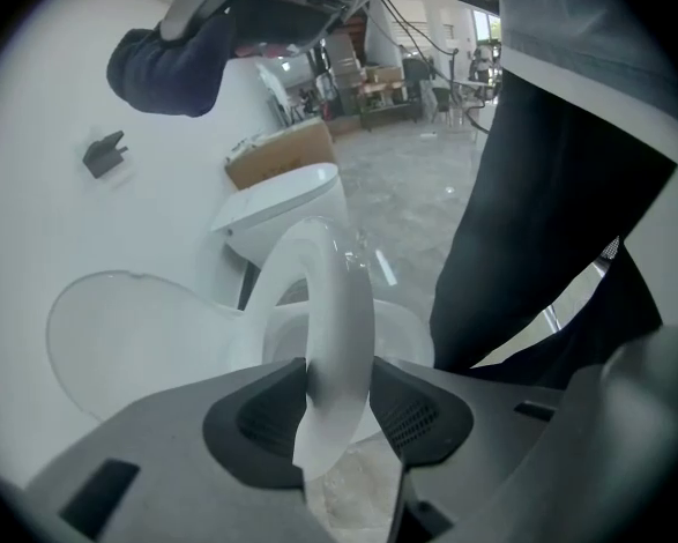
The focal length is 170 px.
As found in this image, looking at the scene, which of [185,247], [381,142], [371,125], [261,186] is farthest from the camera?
[371,125]

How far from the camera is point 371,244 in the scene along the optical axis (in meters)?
1.073

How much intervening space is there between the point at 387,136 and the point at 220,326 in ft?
10.452

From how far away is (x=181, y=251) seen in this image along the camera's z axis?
65.0 cm

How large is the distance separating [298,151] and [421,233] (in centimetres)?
103.1

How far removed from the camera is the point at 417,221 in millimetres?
1094

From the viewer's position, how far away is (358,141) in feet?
8.054

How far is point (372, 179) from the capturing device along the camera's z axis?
5.090 feet

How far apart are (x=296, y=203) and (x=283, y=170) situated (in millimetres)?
706

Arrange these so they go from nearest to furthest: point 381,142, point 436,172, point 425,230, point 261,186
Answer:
point 261,186, point 425,230, point 436,172, point 381,142

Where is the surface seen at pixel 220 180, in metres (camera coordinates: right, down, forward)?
(-0.843, -0.651, 1.016)

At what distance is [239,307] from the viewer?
3.144ft

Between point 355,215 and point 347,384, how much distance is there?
1.294 meters

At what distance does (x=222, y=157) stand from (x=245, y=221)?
88.4cm

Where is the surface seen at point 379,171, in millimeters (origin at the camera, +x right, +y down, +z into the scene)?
(417, -1025, 1631)

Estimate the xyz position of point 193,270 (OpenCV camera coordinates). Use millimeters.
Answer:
(-704, -4, 697)

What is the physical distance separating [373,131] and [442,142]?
1.447 meters

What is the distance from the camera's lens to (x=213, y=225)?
0.748 m

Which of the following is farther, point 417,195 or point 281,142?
point 417,195

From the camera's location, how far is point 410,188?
1329 mm

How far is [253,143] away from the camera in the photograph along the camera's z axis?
4.117 feet

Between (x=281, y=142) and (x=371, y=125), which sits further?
(x=371, y=125)

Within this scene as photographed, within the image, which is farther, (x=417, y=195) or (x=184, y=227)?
(x=417, y=195)
